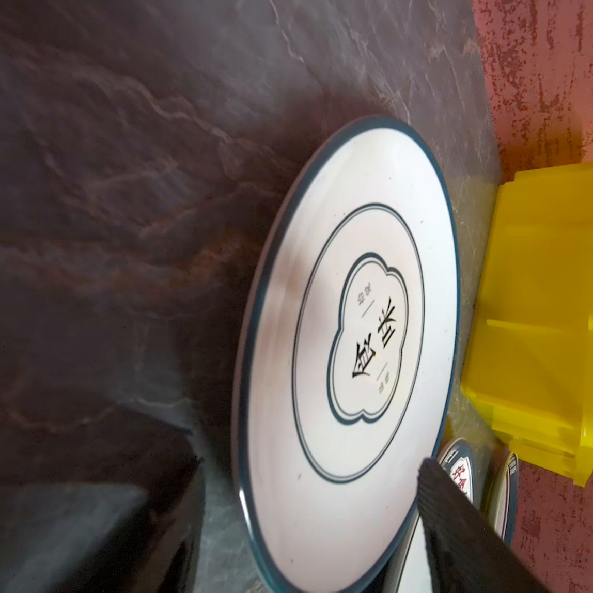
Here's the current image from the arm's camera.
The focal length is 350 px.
- L/R of the pale plate located at 350,325 w.r.t. gripper: right
- the pale plate located at 350,325 height off gripper centerline, wrist view: up 0.5 cm
- the pale plate located at 350,325 forward separation from the jaw tips along the gripper's axis: 6.2 cm
